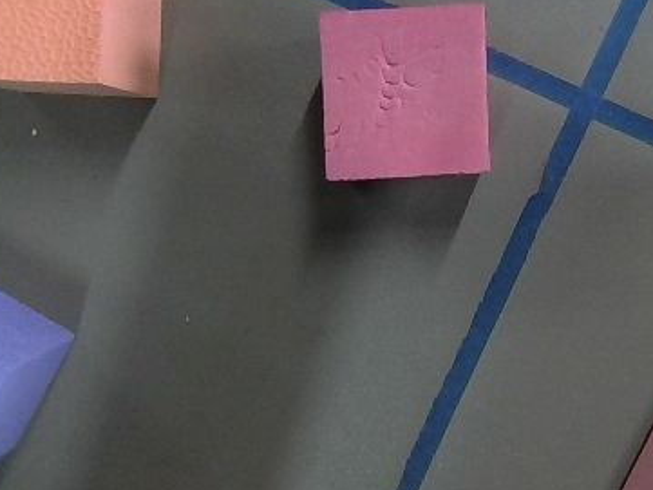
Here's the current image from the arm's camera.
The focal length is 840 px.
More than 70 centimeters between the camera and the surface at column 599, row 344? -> no
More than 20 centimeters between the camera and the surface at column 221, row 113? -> yes
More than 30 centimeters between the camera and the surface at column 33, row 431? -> yes
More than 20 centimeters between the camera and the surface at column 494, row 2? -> yes
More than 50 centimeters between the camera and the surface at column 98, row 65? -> no
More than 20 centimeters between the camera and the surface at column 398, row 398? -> yes
